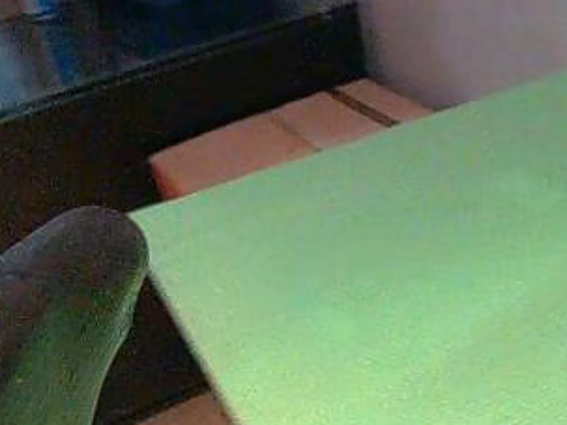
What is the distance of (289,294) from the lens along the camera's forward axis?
0.461 metres

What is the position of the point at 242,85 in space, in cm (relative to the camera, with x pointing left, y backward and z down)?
(4.9, -89.9, -15.0)

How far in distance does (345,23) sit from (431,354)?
0.611 m

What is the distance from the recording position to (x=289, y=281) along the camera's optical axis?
1.549 ft

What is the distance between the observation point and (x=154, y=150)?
88.7cm

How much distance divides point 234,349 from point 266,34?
1.785 ft

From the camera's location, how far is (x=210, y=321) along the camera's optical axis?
0.451 metres

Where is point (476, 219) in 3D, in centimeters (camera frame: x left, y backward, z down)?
(-12.8, -50.3, 0.5)

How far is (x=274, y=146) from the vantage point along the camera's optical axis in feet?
2.775

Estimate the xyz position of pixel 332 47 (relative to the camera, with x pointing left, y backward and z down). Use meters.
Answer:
(-0.060, -0.934, -0.202)

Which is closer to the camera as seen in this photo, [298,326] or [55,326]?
[55,326]

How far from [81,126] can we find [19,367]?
80.2 cm

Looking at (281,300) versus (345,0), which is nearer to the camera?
(281,300)

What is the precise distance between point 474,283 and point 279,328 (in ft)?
0.385

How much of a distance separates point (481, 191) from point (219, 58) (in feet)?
1.433

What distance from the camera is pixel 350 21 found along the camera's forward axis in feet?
3.058

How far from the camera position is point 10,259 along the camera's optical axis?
8.5 centimetres

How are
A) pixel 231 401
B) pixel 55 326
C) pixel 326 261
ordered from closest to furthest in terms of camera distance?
pixel 55 326 < pixel 231 401 < pixel 326 261

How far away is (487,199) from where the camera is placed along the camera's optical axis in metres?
0.521

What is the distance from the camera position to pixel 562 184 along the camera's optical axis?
0.524 meters

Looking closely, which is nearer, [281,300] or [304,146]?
[281,300]

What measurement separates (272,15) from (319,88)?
0.106 m

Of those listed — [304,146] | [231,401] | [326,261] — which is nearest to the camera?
[231,401]
